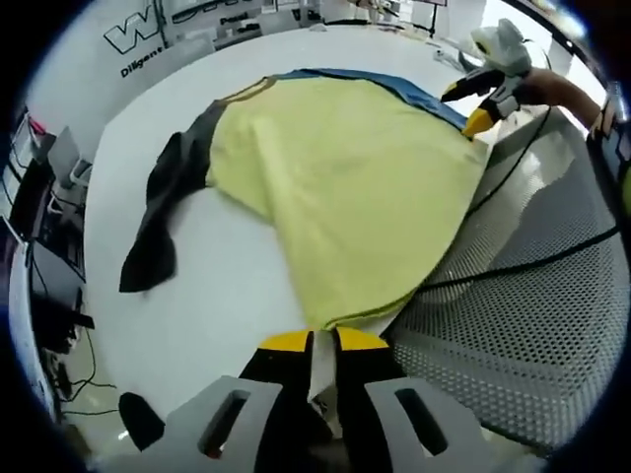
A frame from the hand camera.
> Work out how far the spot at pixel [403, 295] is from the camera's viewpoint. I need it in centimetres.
15.4 centimetres or so.
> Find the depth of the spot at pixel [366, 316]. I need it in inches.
Close to 6.0 inches.
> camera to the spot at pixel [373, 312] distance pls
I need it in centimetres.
It's 15.1 centimetres away.
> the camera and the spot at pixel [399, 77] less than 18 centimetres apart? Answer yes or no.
No
